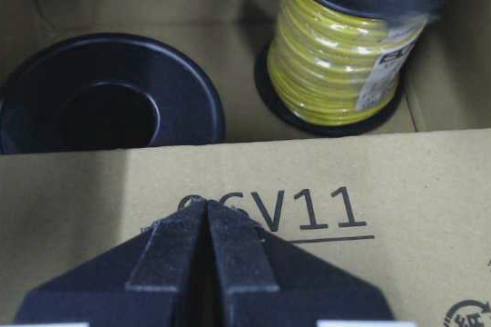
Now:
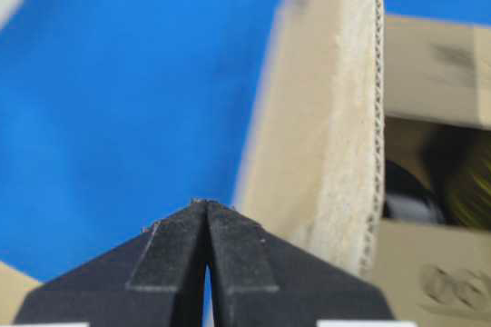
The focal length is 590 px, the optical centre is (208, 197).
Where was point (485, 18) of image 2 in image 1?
out of view
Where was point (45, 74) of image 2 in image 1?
out of view
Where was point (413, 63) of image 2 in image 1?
out of view
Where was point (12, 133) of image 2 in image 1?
out of view
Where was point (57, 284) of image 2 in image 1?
on the gripper
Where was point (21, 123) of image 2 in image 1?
out of view
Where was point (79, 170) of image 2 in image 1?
out of view
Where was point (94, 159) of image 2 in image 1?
out of view
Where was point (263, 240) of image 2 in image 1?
on the gripper
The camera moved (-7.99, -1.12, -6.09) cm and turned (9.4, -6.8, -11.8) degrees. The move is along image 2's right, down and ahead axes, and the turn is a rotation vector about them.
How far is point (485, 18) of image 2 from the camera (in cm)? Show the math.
Match in image 1: out of view, so can't triangulate
Estimated depth ≈ 49.6 cm
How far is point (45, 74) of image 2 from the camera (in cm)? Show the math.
Match in image 1: out of view, so can't triangulate
Estimated depth ≈ 45.0 cm
